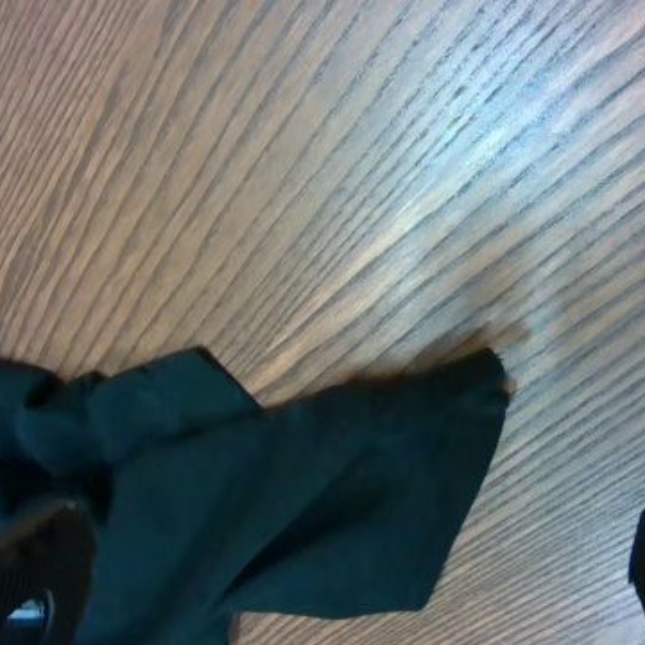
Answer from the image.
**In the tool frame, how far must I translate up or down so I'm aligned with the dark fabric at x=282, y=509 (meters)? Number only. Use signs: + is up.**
-0.092

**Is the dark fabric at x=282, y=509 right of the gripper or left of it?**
left

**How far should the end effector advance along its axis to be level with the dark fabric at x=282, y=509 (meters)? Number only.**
0.106

